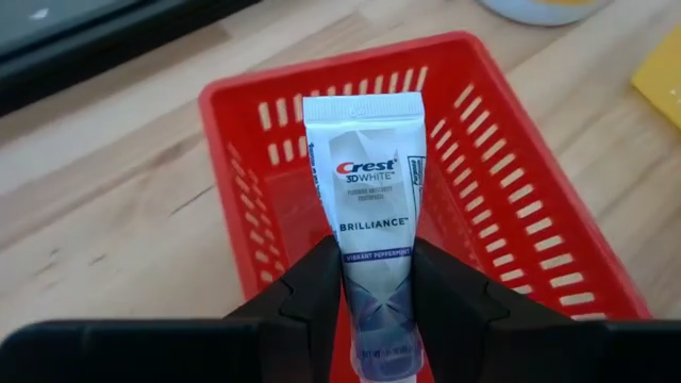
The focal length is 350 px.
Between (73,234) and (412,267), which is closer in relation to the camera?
(412,267)

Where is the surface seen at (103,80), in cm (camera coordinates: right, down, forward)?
(-12.6, -6.0, 18.0)

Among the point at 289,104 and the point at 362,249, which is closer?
the point at 362,249

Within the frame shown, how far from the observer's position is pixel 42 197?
0.155m

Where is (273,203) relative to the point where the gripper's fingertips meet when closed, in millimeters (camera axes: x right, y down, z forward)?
(-42, -15, 49)

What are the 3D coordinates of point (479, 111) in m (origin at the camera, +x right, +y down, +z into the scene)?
(0.054, -0.033, 0.137)

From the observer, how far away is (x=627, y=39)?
0.225 m

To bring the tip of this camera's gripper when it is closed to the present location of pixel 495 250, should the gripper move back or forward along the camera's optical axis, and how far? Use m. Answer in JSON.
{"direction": "forward", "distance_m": 0.035}

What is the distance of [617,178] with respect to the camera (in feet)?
0.607

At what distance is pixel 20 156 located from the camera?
16.1 cm

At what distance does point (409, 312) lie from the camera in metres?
0.097

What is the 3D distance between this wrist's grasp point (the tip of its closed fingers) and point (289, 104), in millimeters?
67

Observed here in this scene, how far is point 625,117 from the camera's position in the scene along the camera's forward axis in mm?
201

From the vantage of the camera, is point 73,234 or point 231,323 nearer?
point 231,323

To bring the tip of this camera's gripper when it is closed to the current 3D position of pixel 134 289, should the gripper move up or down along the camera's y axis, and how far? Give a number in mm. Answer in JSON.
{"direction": "down", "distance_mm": 21}

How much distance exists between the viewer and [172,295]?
144mm

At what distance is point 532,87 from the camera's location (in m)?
0.203

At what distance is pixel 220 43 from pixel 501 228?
17.7cm

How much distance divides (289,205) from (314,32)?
111 millimetres

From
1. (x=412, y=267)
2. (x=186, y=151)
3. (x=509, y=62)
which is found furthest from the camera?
(x=509, y=62)

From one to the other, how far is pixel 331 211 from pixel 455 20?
0.183 meters

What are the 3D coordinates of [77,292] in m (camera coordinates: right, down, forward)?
(-0.111, 0.040, 0.142)

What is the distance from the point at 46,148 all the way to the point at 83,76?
0.042m

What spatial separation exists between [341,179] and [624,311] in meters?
0.093

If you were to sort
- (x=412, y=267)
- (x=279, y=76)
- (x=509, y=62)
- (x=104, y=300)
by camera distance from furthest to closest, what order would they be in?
(x=509, y=62), (x=104, y=300), (x=279, y=76), (x=412, y=267)

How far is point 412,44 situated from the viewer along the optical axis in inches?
5.20

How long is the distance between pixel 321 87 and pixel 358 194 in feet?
0.182
